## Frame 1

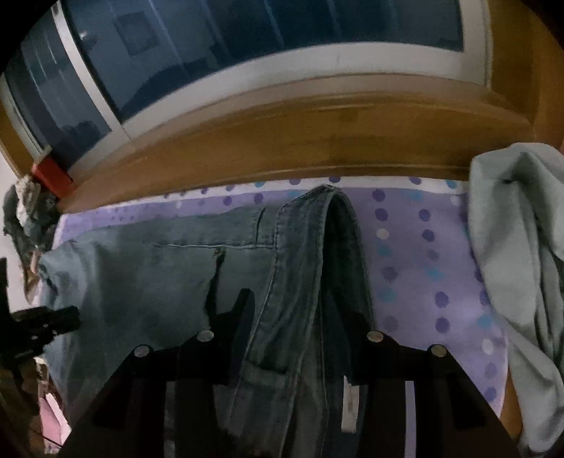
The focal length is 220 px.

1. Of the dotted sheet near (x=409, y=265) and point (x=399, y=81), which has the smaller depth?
The dotted sheet near (x=409, y=265).
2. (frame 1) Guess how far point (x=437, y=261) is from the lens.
Around 14.3cm.
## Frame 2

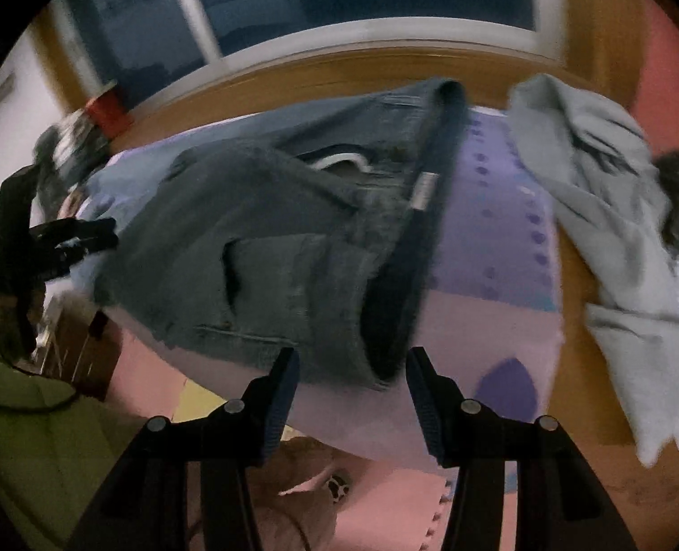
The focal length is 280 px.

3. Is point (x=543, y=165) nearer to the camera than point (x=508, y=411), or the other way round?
Point (x=508, y=411).
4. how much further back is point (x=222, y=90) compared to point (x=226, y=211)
Around 16.8cm.
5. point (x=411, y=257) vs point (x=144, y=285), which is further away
Point (x=144, y=285).
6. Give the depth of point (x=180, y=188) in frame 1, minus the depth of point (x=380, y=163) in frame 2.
7.7cm.
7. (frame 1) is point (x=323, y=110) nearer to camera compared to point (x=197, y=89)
Yep.
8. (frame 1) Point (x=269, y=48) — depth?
Around 21.4cm.
